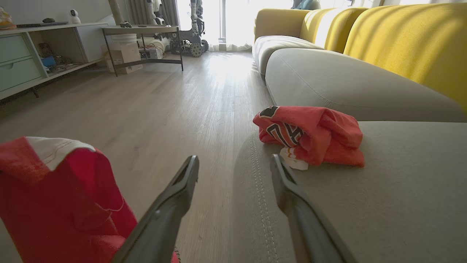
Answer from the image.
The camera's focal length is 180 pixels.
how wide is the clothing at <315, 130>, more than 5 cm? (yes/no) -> yes
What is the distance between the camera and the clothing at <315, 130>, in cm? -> 24.0 cm
